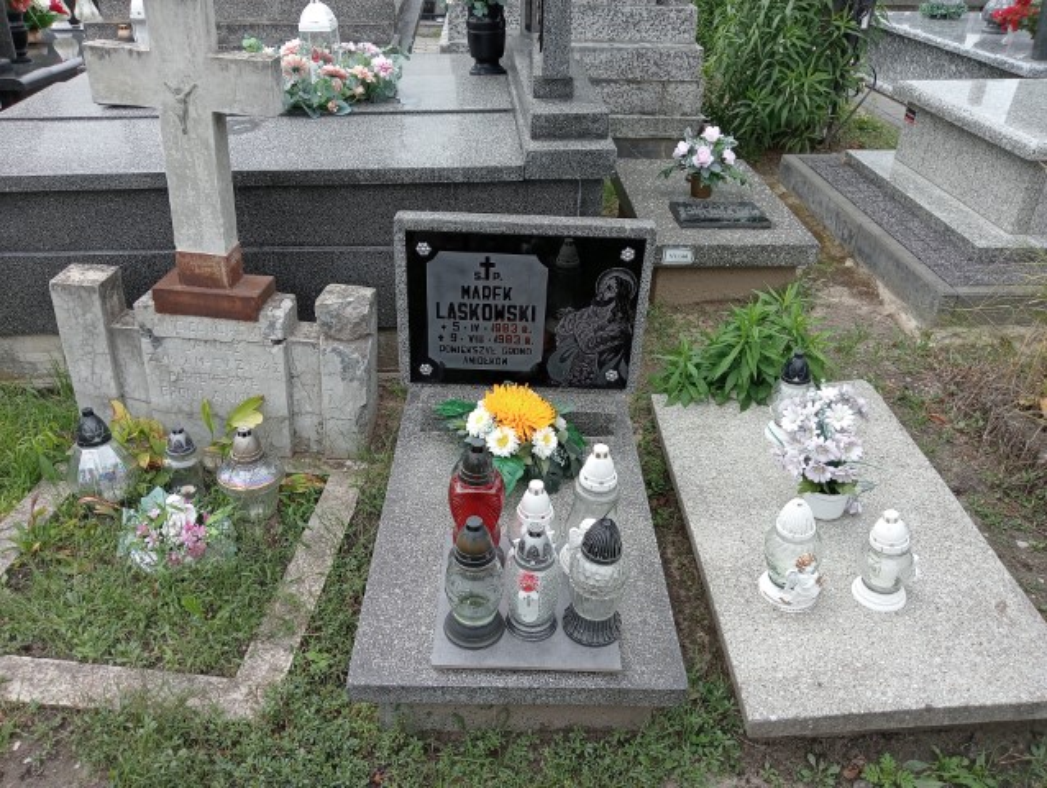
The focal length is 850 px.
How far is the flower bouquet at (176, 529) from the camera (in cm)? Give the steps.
Opposite edges: (119, 533), (236, 533)
Real span ~ 27.8 cm
Span in pixels = 236 - 119 = 117 px
Distance from the camera = focal length * real span / span in pixels = 850 * 27.8 / 117 = 202.0 cm
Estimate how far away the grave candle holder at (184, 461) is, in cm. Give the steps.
Opposite edges: (173, 428), (202, 495)
Real span ~ 18.4 cm
Span in pixels = sqrt((202 - 173)**2 + (495 - 428)**2) = 73 px
Distance from the camera = focal length * real span / span in pixels = 850 * 18.4 / 73 = 214.2 cm
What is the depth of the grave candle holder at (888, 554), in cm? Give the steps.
Opposite edges: (899, 512), (867, 608)
Real span ~ 22.3 cm
Span in pixels = sqrt((899 - 867)**2 + (608 - 512)**2) = 101 px
Distance from the camera = focal length * real span / span in pixels = 850 * 22.3 / 101 = 187.7 cm
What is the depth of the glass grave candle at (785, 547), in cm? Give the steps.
Opposite edges: (795, 497), (794, 612)
Real span ~ 25.5 cm
Span in pixels = sqrt((795 - 794)**2 + (612 - 497)**2) = 115 px
Distance from the camera = focal length * real span / span in pixels = 850 * 25.5 / 115 = 188.5 cm
